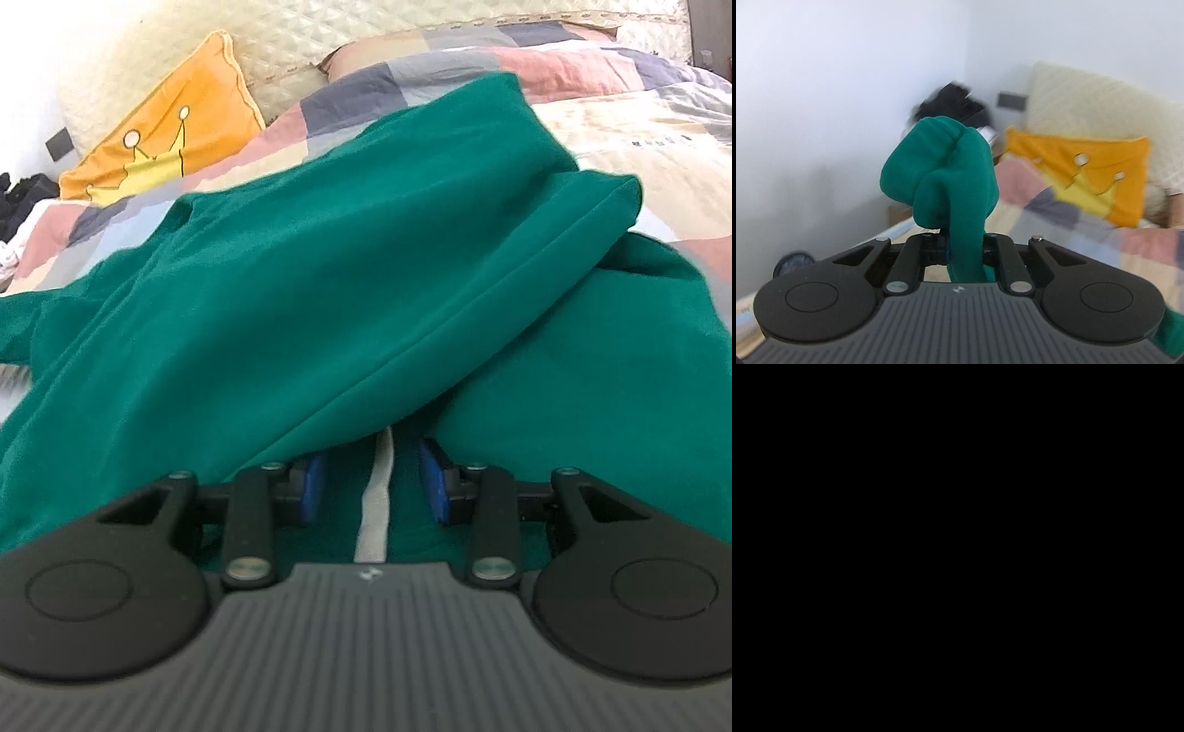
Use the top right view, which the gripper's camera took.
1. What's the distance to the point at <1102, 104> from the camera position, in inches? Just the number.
29.1
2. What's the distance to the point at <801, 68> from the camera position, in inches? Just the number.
20.3
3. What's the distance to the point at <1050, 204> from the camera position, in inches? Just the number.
25.3
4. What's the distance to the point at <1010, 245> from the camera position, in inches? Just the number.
3.7
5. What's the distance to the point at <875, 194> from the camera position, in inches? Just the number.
40.1
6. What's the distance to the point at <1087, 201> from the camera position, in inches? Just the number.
25.8
